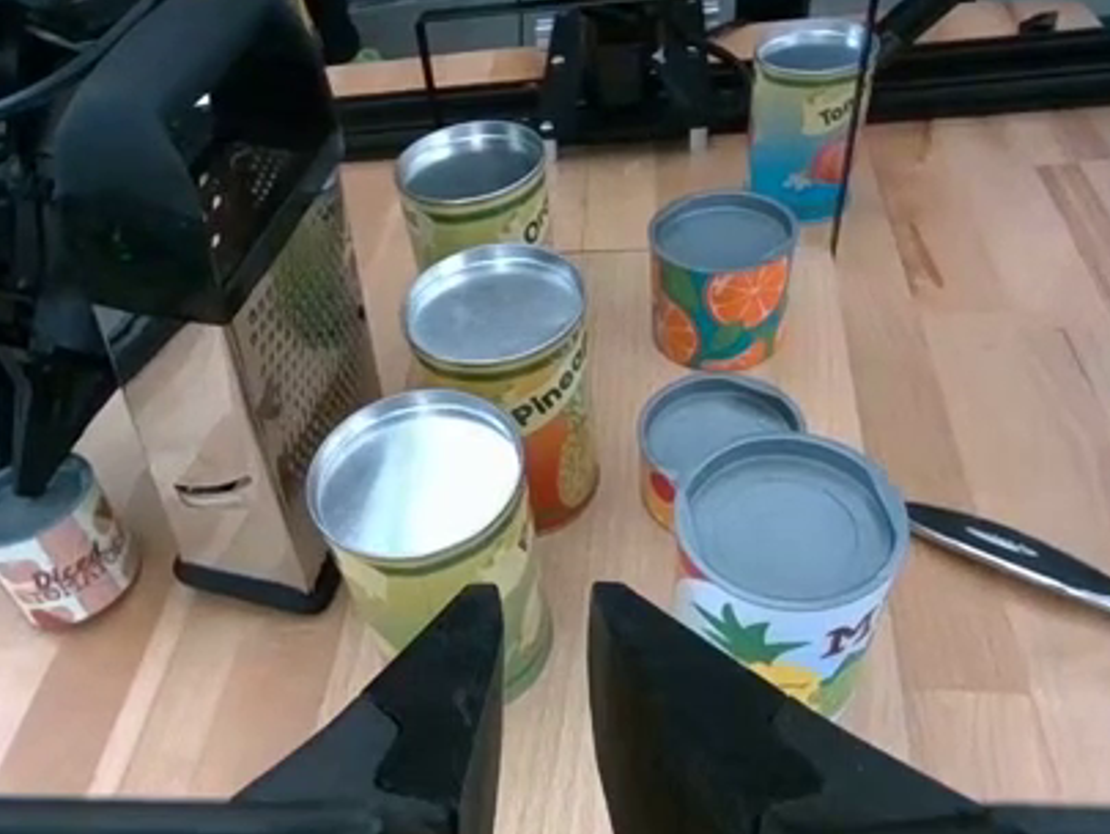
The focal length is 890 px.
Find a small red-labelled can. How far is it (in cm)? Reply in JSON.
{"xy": [713, 410], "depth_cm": 36.5}
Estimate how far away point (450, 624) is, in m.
0.092
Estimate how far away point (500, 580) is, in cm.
27.1
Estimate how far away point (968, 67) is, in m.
0.620
